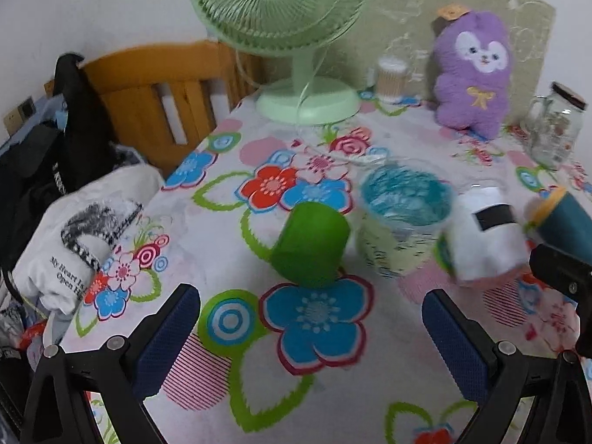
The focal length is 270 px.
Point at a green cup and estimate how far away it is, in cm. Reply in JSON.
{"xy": [312, 243], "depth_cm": 18.0}
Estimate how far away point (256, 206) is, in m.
0.27
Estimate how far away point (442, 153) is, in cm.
33.1
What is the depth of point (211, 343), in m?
0.17
